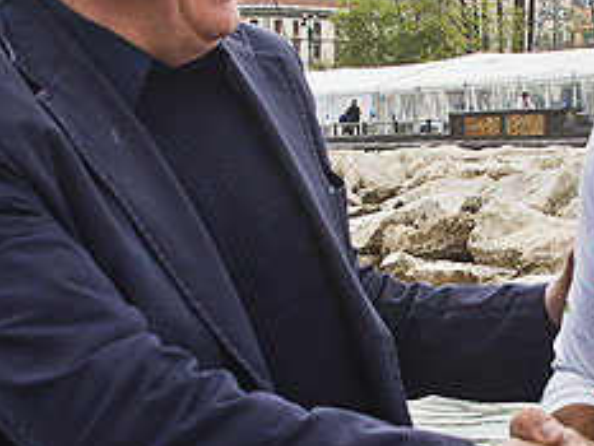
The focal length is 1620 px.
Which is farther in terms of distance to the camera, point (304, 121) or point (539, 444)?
point (304, 121)

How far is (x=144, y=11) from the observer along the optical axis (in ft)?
7.07

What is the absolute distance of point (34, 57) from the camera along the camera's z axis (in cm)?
210

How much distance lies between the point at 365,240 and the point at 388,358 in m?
16.0

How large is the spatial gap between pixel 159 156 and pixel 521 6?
67548 mm

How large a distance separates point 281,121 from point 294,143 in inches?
1.5

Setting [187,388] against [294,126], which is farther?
[294,126]

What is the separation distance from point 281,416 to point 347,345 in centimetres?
39

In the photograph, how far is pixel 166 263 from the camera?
78.7 inches

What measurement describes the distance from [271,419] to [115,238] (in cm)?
30

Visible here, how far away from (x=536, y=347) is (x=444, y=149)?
2641 cm

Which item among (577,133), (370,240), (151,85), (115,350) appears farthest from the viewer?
(577,133)

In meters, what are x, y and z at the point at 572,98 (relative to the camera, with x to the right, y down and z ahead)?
(6.75, -3.07, 39.27)

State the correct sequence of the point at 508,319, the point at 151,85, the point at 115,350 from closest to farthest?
the point at 115,350 → the point at 151,85 → the point at 508,319

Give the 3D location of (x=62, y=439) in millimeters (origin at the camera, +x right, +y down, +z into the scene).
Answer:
(-260, 242, 1854)

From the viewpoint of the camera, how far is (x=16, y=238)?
6.15ft

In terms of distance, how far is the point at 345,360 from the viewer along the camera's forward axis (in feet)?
7.35

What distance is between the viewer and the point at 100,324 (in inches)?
72.8

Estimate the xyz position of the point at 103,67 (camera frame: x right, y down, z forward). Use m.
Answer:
(-0.25, -0.20, 2.16)

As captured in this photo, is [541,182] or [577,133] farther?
[577,133]

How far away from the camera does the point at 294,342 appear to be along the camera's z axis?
2193 mm

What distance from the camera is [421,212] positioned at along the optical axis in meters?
17.6

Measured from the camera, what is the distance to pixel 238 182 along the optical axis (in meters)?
2.23
